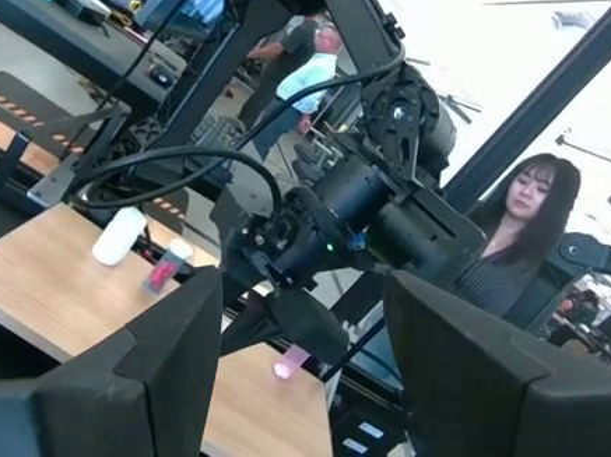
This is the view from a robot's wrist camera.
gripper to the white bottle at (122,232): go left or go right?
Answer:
Left, that's it.
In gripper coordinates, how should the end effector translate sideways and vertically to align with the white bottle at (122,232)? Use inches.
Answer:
The gripper should go 6.3 inches left and 5.1 inches down.
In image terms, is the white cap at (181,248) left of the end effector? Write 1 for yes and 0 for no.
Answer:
1
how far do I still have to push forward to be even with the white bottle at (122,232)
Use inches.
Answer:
Around 13.4 inches forward.
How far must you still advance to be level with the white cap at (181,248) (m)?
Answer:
About 0.363 metres along the axis.
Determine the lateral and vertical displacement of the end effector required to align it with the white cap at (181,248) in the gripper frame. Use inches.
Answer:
The alignment correction needed for the white cap at (181,248) in the gripper's own frame is 4.1 inches left and 6.2 inches down.
